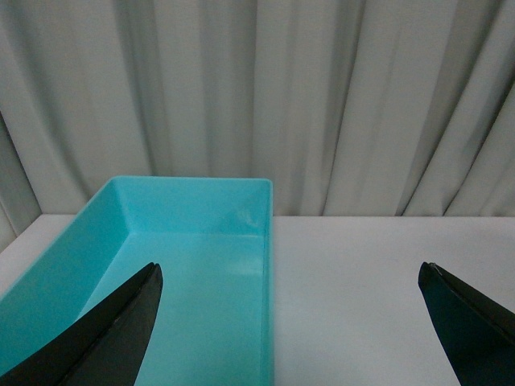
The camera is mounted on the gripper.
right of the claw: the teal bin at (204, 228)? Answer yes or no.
No.
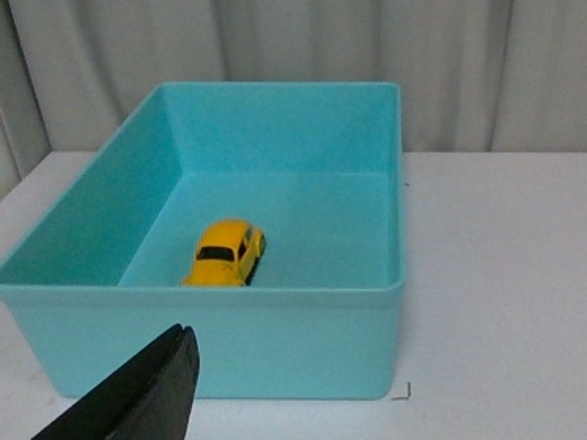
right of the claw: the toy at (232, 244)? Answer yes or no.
No.
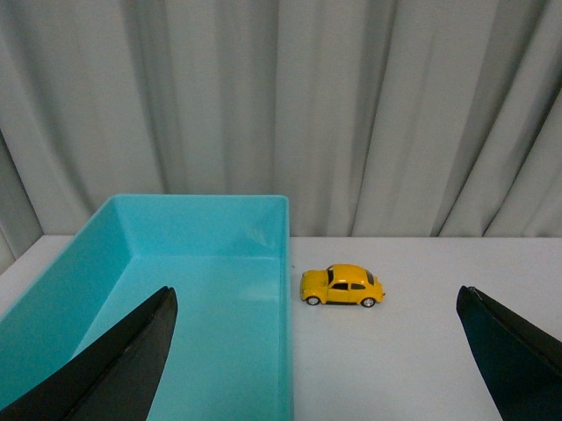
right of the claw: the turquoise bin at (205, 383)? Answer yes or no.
No.
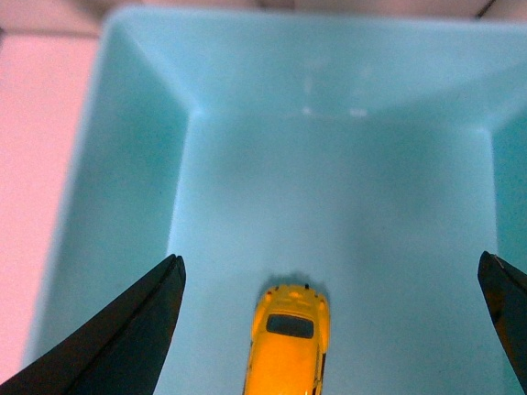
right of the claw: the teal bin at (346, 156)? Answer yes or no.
Yes.
